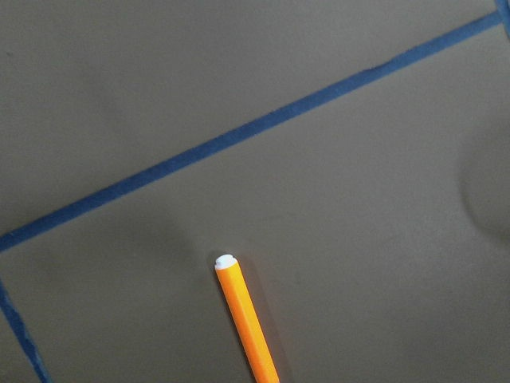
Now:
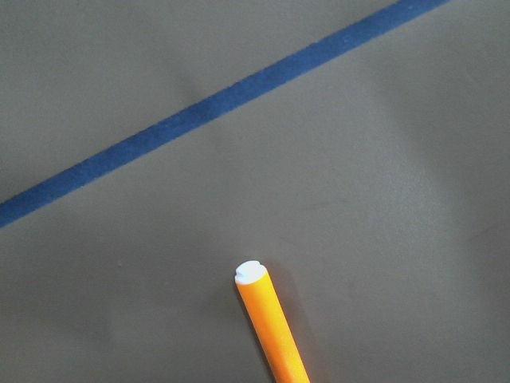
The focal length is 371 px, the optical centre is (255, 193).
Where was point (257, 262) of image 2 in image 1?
[231, 255]
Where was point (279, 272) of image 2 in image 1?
[246, 264]
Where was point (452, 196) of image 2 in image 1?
[367, 215]
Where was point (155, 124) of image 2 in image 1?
[166, 158]
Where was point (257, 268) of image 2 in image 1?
[231, 258]
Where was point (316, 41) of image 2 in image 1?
[276, 108]
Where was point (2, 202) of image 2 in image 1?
[56, 205]
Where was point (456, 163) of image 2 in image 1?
[370, 193]
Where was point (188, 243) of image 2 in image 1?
[183, 240]
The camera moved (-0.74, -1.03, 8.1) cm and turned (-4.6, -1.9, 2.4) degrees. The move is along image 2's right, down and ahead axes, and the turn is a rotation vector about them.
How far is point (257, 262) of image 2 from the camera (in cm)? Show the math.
In image 1: (231, 255)
Lens distortion: small
Without the rotation = (231, 255) rotated by (4.6, 1.9, -2.4) degrees = (245, 225)
Shift in y = 225 - 262 = -37 px
Pixels from centre = 225 - 193 = 32 px
Depth = (focal length × move down - pixels from centre × move ahead) / shift = (371 × (-1.03) - 32 × 8.1) / (-37) = (-382.13 - 259.2) / (-37) = -641.33 / (-37) = 17.3 cm
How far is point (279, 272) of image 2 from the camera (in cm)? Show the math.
In image 1: (246, 264)
Lens distortion: small
Without the rotation = (246, 264) rotated by (4.6, 1.9, -2.4) degrees = (261, 234)
Shift in y = 234 - 272 = -38 px
Pixels from centre = 234 - 193 = 41 px
Depth = (focal length × move down - pixels from centre × move ahead) / shift = (371 × (-1.03) - 41 × 8.1) / (-38) = (-382.13 - 332.1) / (-38) = -714.23 / (-38) = 18.8 cm
